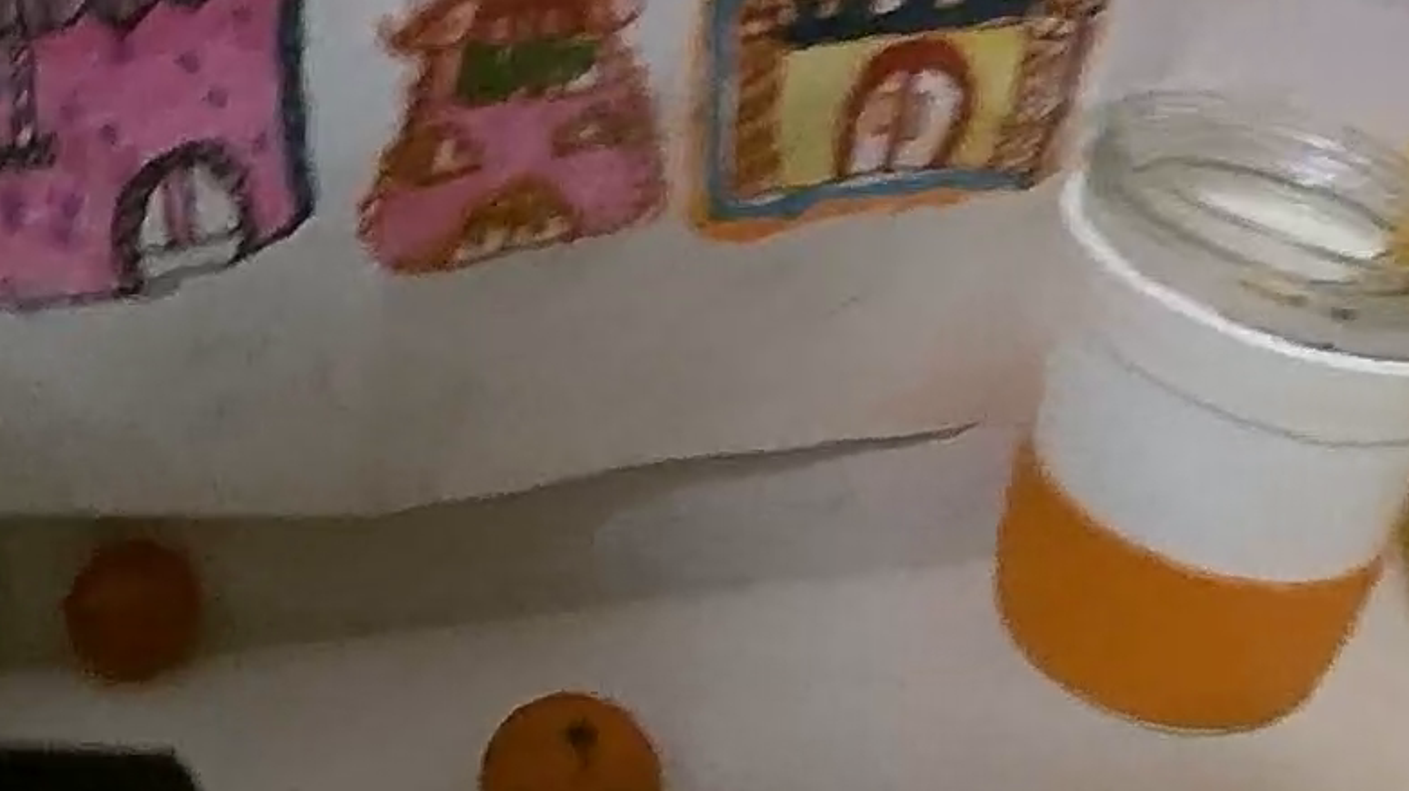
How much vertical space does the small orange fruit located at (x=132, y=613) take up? Roughly 24 millimeters
